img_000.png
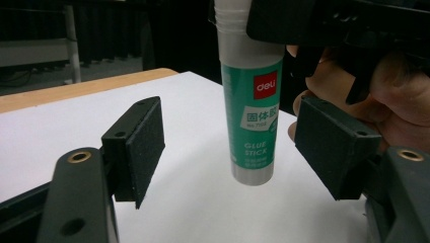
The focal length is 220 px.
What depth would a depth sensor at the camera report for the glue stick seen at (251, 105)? 0.094 metres.
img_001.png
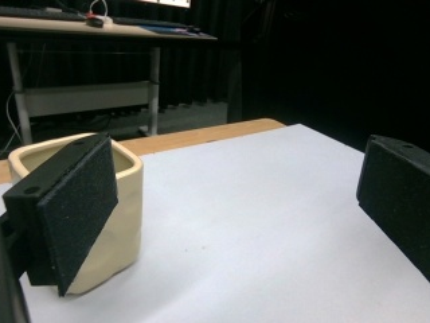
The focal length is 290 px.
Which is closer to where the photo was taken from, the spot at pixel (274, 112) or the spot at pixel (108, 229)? The spot at pixel (108, 229).
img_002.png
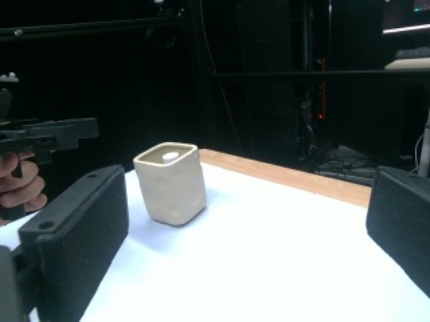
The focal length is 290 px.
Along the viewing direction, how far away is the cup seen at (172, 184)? 0.416 metres.
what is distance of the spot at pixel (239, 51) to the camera 1.482 metres.
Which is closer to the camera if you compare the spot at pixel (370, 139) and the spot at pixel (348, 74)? The spot at pixel (348, 74).
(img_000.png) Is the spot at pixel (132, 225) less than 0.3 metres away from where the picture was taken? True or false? True.
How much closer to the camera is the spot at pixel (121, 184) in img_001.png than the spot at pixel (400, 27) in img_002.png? 1.200 metres.
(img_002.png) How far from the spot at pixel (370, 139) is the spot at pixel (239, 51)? 1.026 metres.
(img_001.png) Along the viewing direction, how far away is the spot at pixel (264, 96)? 1.539 metres.
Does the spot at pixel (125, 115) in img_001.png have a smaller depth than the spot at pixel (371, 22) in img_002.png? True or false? False.
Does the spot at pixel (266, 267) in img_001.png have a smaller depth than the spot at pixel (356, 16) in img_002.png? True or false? True.
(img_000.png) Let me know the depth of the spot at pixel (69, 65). 2.030 metres.
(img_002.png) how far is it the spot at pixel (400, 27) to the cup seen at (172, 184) 1.558 metres.
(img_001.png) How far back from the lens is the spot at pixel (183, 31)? 1.474 metres.
